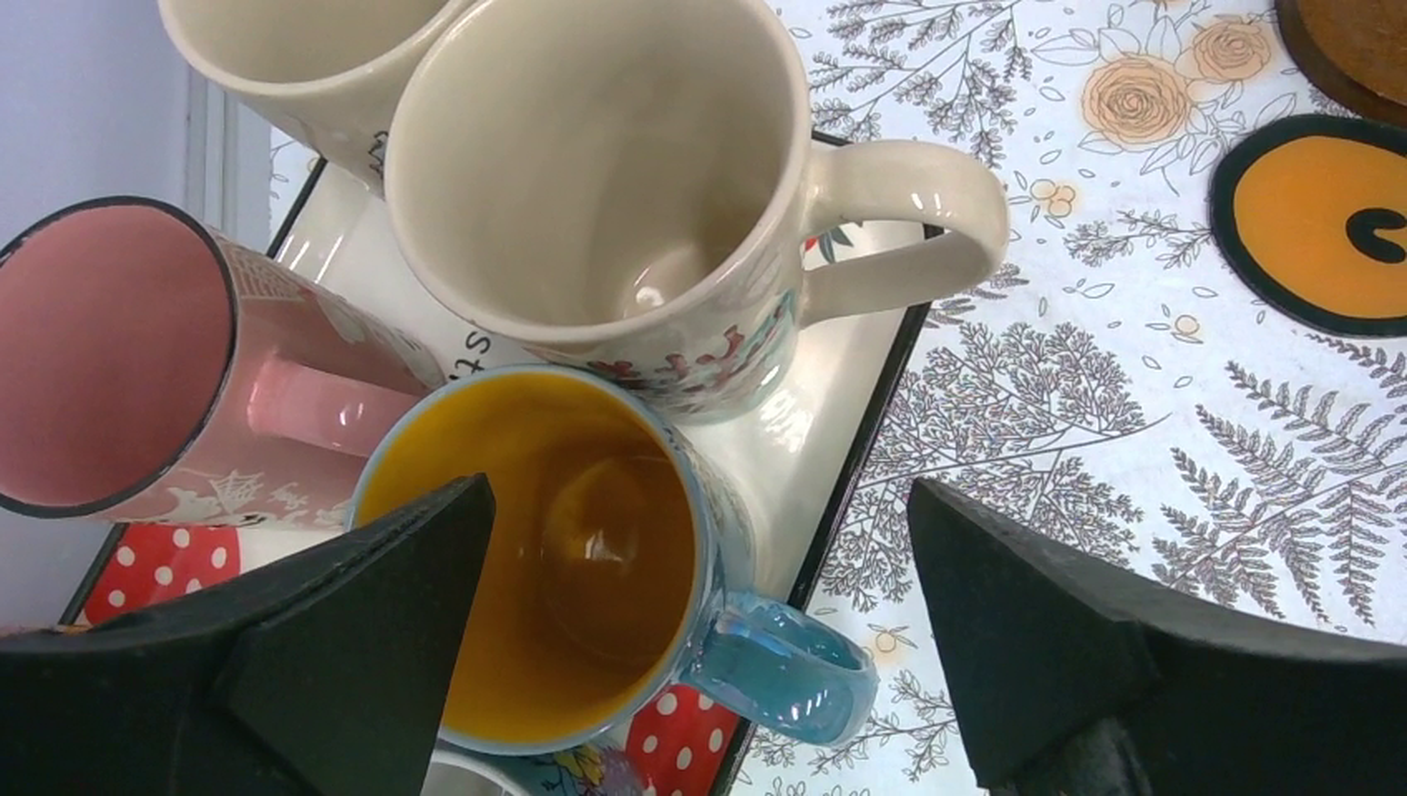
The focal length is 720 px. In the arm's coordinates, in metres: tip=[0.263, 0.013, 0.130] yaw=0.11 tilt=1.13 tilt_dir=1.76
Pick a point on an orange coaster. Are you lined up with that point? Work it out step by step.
Orange coaster: pixel (1311, 174)
Spot straight below the gripper: (701, 499)
Offset right in the picture ≈ 0.206 m
Offset up in the picture ≈ 0.129 m
Picture right, in the arm's axes = (cos(yaw), sin(yaw)) = (cos(0.11), sin(0.11)) = (0.994, 0.110)
Picture up, in the arm's axes = (-sin(yaw), cos(yaw)) = (-0.110, 0.994)
Move = offset right * picture right + offset up * picture up = 0.206 * (0.994, 0.110) + 0.129 * (-0.110, 0.994) = (0.191, 0.151) m
New position = tip + move = (0.263, 0.013) + (0.191, 0.151) = (0.454, 0.164) m
Length of the move = sqrt(0.191^2 + 0.151^2) = 0.243 m
Lined up (within 0.02 m)? 0.243 >= 0.02, so no
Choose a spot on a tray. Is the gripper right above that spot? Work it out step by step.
Tray: pixel (788, 451)
Spot straight below the gripper: (701, 499)
Offset right in the picture ≈ 0.013 m
Offset up in the picture ≈ 0.031 m
Picture right, in the arm's axes = (cos(yaw), sin(yaw)) = (cos(0.11), sin(0.11)) = (0.994, 0.110)
Picture up, in the arm's axes = (-sin(yaw), cos(yaw)) = (-0.110, 0.994)
Move = offset right * picture right + offset up * picture up = 0.013 * (0.994, 0.110) + 0.031 * (-0.110, 0.994) = (0.010, 0.032) m
New position = tip + move = (0.263, 0.013) + (0.010, 0.032) = (0.273, 0.045) m
Length of the move = sqrt(0.010^2 + 0.032^2) = 0.034 m
Lined up (within 0.02 m)? 0.034 >= 0.02, so no
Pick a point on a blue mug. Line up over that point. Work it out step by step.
Blue mug: pixel (618, 612)
Spot straight below the gripper: (701, 499)
Offset right in the picture ≈ -0.048 m
Offset up in the picture ≈ -0.027 m
Picture right, in the arm's axes = (cos(yaw), sin(yaw)) = (cos(0.11), sin(0.11)) = (0.994, 0.110)
Picture up, in the arm's axes = (-sin(yaw), cos(yaw)) = (-0.110, 0.994)
Move = offset right * picture right + offset up * picture up = -0.048 * (0.994, 0.110) + (-0.027) * (-0.110, 0.994) = (-0.045, -0.032) m
New position = tip + move = (0.263, 0.013) + (-0.045, -0.032) = (0.218, -0.019) m
Length of the move = sqrt((-0.045)^2 + (-0.032)^2) = 0.055 m
Already lined up (within 0.02 m)? 0.055 >= 0.02, so no
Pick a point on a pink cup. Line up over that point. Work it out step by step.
Pink cup: pixel (148, 307)
Spot straight below the gripper: (701, 499)
Offset right in the picture ≈ -0.172 m
Offset up in the picture ≈ 0.062 m
Picture right, in the arm's axes = (cos(yaw), sin(yaw)) = (cos(0.11), sin(0.11)) = (0.994, 0.110)
Picture up, in the arm's axes = (-sin(yaw), cos(yaw)) = (-0.110, 0.994)
Move = offset right * picture right + offset up * picture up = -0.172 * (0.994, 0.110) + 0.062 * (-0.110, 0.994) = (-0.178, 0.043) m
New position = tip + move = (0.263, 0.013) + (-0.178, 0.043) = (0.085, 0.056) m
Length of the move = sqrt((-0.178)^2 + 0.043^2) = 0.183 m
Already lined up (within 0.02 m)? 0.183 >= 0.02, so no
